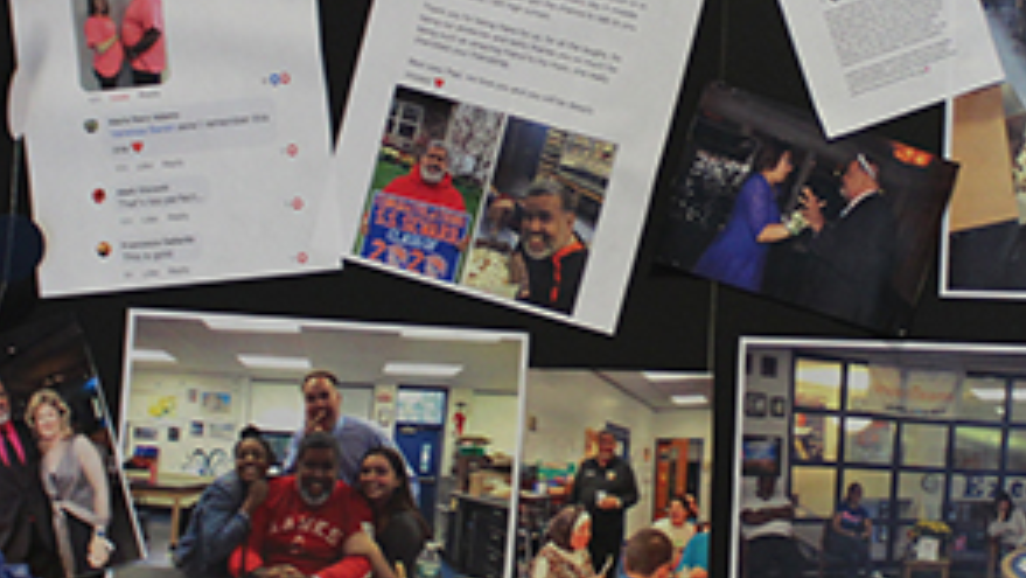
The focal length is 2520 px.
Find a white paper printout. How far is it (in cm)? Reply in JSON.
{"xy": [520, 85], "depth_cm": 168.0}
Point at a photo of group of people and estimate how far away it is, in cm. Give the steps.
Position in the image: (320, 481)
Edges: (124, 464), (513, 499)
Apparent size = √((513 - 124)² + (499 - 464)²) = 391 px
Actual size ≈ 26.3 cm
Depth = focal length · actual size / apparent size = 2520 · 26.3 / 391 = 169.5 cm
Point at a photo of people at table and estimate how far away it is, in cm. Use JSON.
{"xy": [940, 506], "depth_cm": 170.4}
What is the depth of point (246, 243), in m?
1.694
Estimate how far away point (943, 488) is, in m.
1.706
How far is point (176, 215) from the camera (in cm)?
169.2
